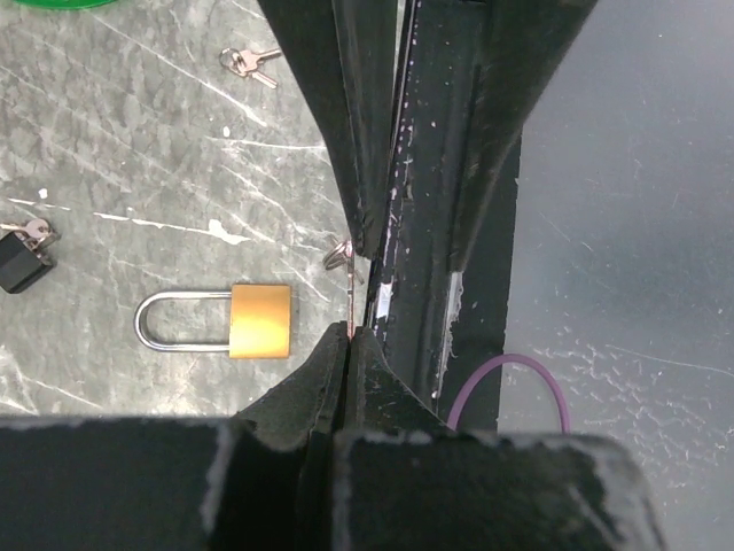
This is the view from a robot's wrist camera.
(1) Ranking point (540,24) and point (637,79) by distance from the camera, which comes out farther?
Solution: point (637,79)
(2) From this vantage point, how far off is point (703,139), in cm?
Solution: 51.1 cm
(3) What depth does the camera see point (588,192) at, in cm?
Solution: 47.2 cm
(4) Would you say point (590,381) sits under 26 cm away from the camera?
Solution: no
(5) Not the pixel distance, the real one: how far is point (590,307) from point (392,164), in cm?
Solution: 22.6 cm
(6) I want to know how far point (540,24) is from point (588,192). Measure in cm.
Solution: 43.6 cm
